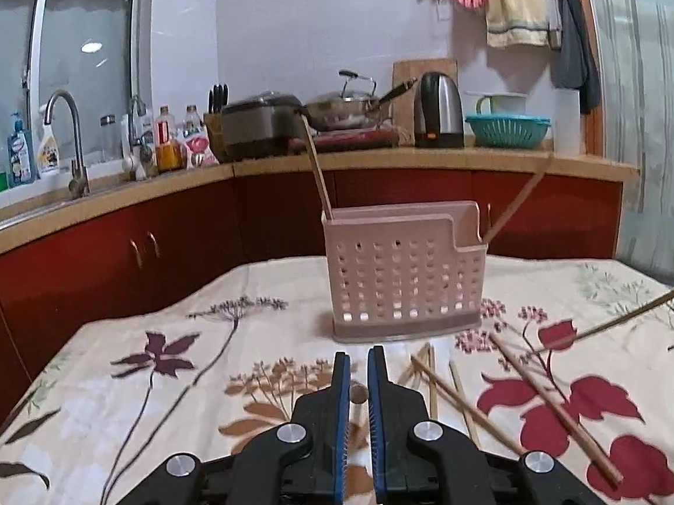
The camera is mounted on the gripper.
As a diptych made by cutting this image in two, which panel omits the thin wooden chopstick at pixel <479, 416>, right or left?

Left

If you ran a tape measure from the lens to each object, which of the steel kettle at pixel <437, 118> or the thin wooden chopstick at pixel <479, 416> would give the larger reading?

The steel kettle

